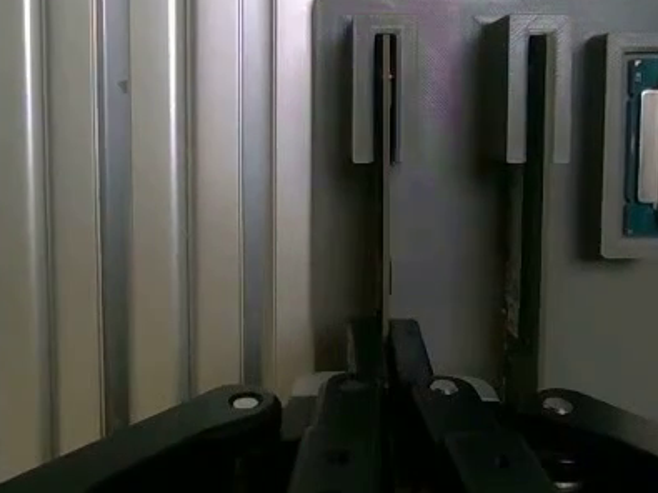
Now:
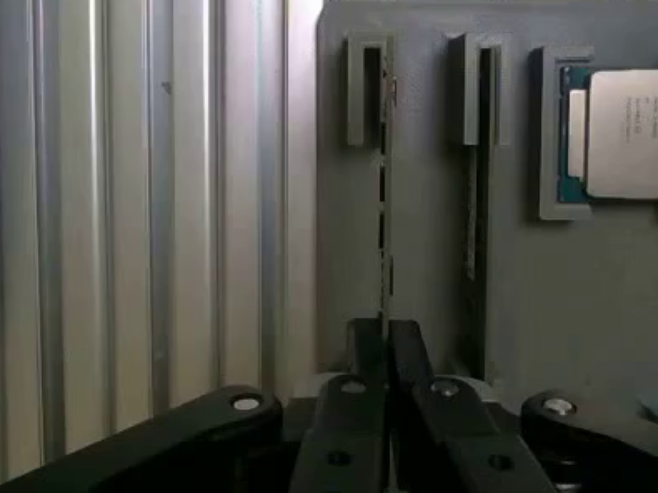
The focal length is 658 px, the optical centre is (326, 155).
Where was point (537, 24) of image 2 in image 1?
[597, 4]
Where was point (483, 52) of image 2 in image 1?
[533, 41]
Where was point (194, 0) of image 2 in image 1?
out of view
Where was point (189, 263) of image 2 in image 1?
[151, 310]
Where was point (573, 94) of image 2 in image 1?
[646, 95]
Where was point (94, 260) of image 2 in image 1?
[31, 306]
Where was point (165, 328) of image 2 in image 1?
[123, 391]
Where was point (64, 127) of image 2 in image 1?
out of view
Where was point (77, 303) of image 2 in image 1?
[10, 360]
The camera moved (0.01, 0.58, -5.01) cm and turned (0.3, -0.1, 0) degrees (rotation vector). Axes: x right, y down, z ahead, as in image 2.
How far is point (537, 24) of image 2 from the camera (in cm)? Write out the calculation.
In image 1: (597, 4)
Lens distortion: small
Corrected for the turn = (597, 4) rotated by (-0.3, 0.1, 0) degrees = (598, 8)
Parallax in x = 598 - 537 = 61 px
Pixels from centre = 598 - 326 = 272 px
Depth = (focal length * move right - pixels from centre * move ahead) / parallax = (658 * 0.01 - 272 * (-5.01)) / 61 = (6.58 - (-1362.72)) / 61 = 1369.3 / 61 = 22.4 cm
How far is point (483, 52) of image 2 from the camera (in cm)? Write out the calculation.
In image 1: (533, 41)
Lens distortion: small
Corrected for the turn = (533, 41) rotated by (-0.3, 0.1, 0) degrees = (534, 44)
Parallax in x = 534 - 483 = 51 px
Pixels from centre = 534 - 326 = 208 px
Depth = (focal length * move right - pixels from centre * move ahead) / parallax = (658 * 0.01 - 208 * (-5.01)) / 51 = (6.58 - (-1042.08)) / 51 = 1048.66 / 51 = 20.6 cm
